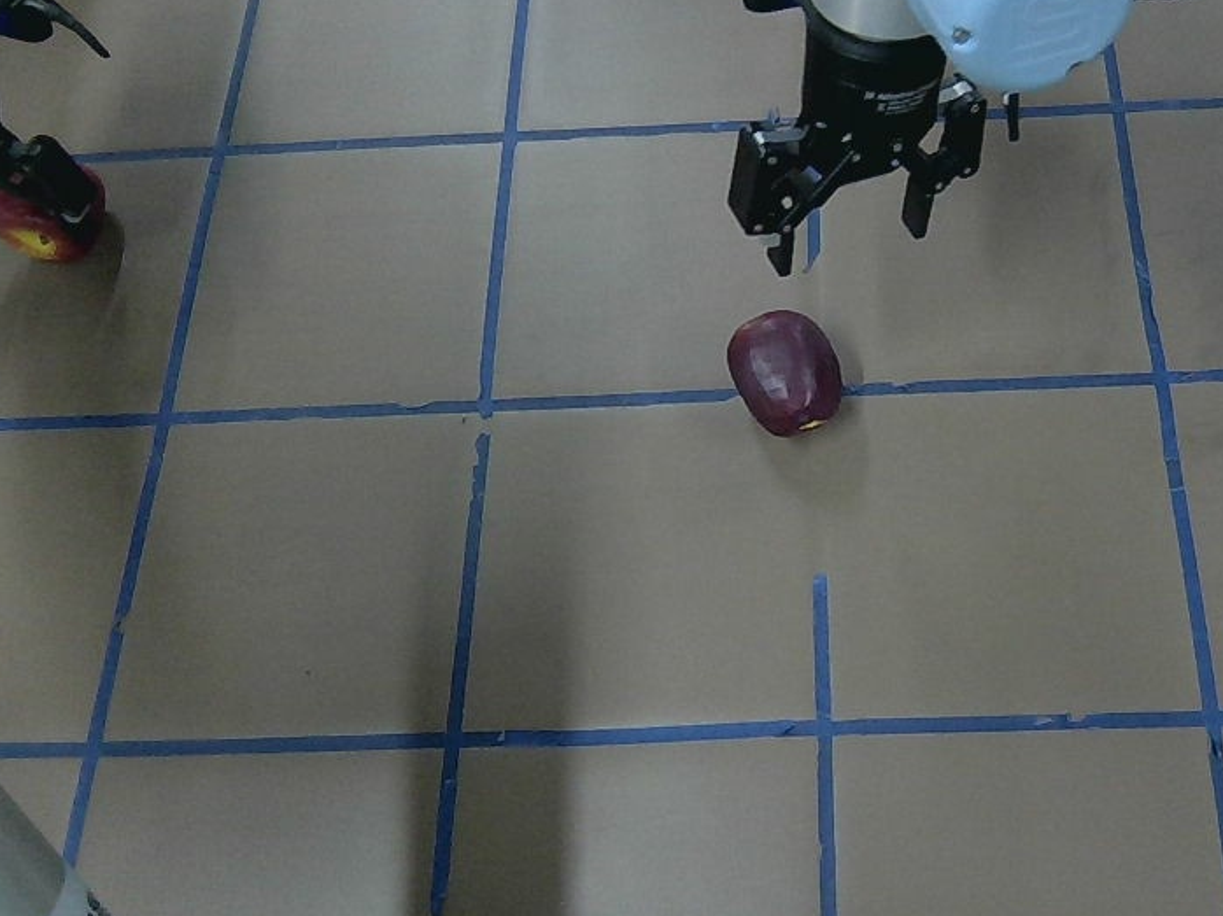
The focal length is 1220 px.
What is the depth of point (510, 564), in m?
0.842
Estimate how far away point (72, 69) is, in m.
1.046
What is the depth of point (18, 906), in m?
0.422
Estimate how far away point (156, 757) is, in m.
0.801
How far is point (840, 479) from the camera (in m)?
0.856
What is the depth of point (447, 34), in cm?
104.3
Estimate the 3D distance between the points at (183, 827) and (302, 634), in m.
0.136
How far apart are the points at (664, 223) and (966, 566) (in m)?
0.353
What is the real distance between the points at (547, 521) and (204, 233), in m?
0.383
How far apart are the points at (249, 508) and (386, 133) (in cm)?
32.7
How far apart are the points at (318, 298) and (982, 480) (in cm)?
52.3
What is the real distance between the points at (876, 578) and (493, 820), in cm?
29.1
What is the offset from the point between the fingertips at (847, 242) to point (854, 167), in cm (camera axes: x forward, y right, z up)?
-7.9, 0.0, 3.1
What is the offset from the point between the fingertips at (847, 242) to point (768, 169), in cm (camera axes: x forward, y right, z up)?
-9.5, -4.7, 2.7
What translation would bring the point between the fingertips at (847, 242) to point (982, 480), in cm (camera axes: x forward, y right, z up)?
9.4, 9.8, -15.2
